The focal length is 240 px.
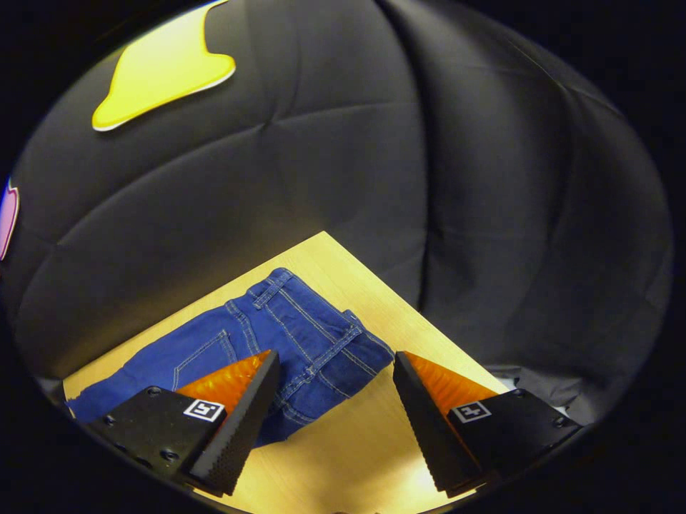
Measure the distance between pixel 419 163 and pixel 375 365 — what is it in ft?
1.312

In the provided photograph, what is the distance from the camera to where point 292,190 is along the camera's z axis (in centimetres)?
31.3

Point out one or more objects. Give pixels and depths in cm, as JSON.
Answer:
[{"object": "jeans", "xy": [302, 328], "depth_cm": 22.3}]

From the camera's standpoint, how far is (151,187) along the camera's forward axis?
7.27 inches

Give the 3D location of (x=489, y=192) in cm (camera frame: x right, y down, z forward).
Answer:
(26.9, -13.5, 34.1)

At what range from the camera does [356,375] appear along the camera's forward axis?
0.600ft

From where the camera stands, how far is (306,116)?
9.62 inches

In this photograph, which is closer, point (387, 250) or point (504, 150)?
point (504, 150)

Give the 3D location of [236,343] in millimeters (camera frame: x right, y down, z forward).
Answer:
(-117, 109, 218)

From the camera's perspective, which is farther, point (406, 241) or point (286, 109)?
point (406, 241)

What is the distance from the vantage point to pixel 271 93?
0.195 meters

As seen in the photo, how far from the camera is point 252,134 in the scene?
227mm

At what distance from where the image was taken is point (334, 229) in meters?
0.397

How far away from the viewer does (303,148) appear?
0.276 metres

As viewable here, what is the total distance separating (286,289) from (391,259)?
31.3 cm

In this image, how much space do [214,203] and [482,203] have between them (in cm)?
44.4

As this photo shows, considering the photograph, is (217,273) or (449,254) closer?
(217,273)

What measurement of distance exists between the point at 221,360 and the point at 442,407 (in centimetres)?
22.8
